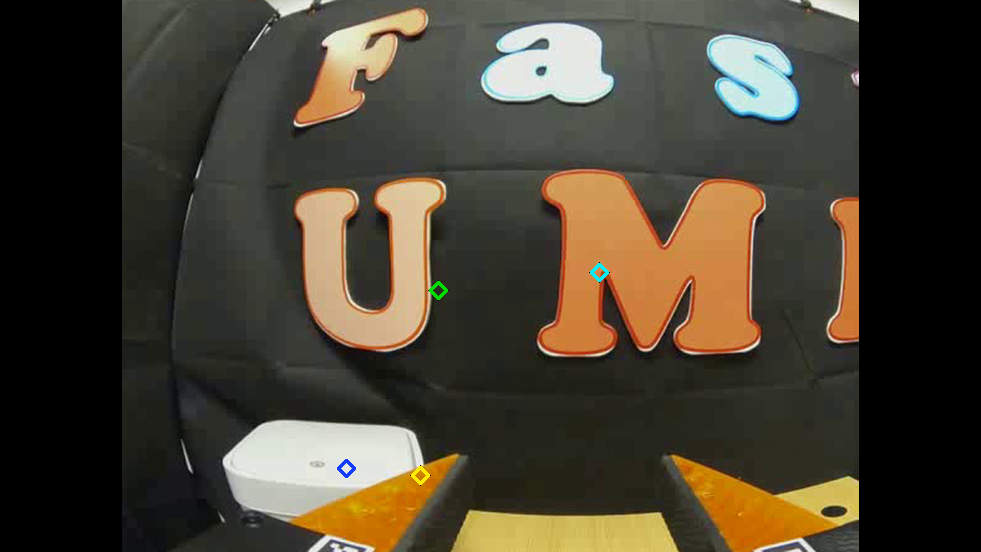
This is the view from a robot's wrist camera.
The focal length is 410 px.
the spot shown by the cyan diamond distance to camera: 614mm
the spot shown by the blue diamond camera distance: 374mm
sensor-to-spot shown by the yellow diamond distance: 135mm
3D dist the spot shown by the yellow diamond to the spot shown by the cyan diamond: 528mm
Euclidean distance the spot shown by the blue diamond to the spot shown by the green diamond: 372mm
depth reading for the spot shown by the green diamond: 671mm
